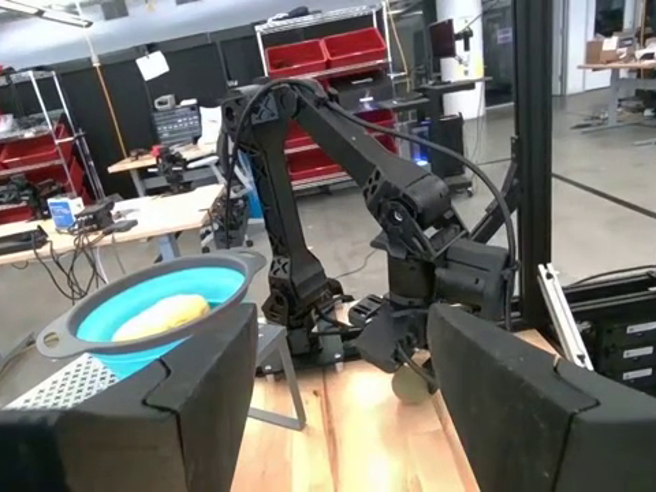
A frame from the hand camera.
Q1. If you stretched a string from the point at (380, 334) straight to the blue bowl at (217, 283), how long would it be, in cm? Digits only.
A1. 20.7

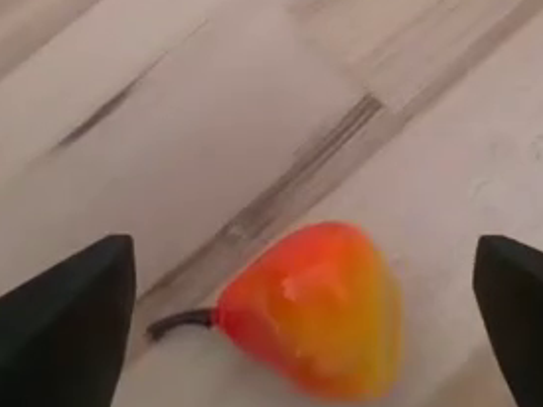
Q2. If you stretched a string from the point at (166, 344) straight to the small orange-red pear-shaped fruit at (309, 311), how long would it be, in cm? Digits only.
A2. 3.2

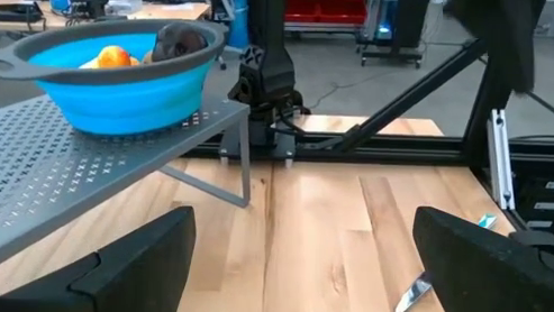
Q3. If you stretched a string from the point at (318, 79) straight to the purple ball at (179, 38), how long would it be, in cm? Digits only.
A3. 306.5

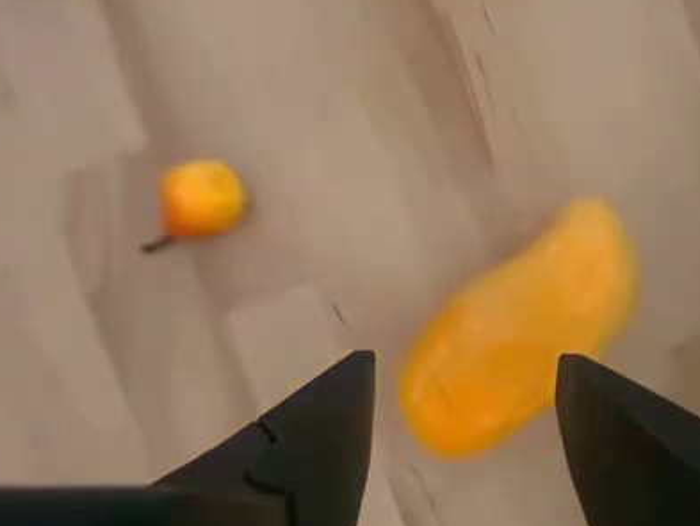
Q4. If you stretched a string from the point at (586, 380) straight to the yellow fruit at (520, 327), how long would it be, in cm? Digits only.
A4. 12.7

